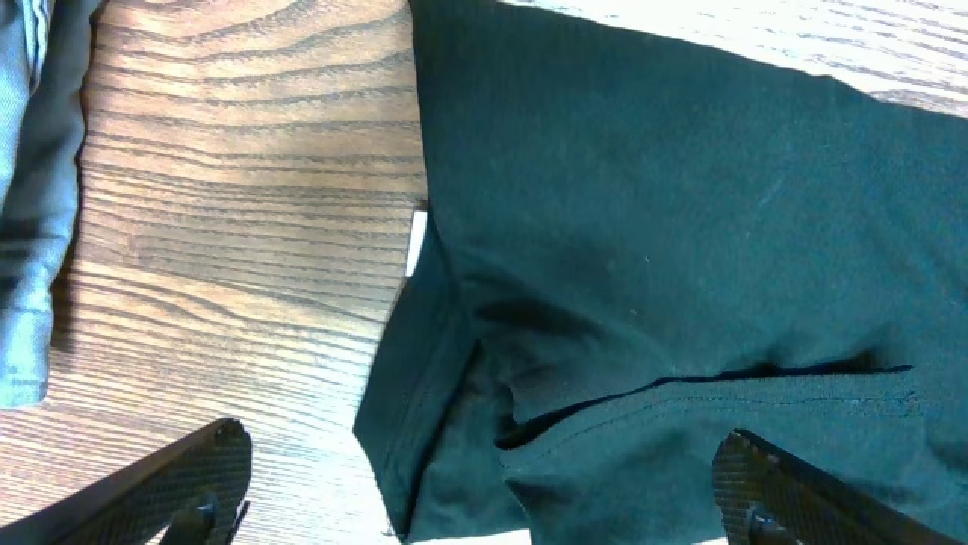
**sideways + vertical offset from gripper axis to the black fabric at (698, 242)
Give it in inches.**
3.0 inches right and 0.2 inches up

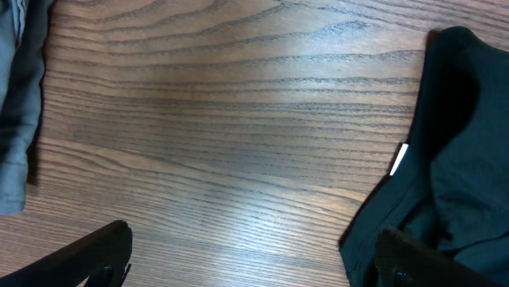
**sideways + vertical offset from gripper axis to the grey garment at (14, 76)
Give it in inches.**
6.1 inches left and 1.5 inches up

